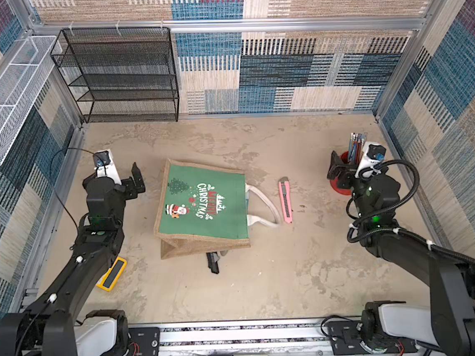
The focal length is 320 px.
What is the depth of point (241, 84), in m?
1.175
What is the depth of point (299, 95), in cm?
121.6
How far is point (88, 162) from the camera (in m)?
1.110
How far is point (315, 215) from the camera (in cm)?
96.3
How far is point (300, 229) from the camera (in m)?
0.936
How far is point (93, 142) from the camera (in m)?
1.170
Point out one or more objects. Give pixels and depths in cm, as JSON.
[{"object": "black wire mesh shelf", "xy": [102, 73], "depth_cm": 113.0}]
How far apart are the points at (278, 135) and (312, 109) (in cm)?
20.8
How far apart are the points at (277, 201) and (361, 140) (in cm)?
31.3
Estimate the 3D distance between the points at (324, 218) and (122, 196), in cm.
59.8
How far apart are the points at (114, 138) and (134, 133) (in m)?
0.076
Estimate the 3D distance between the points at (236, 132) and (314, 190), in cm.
34.8
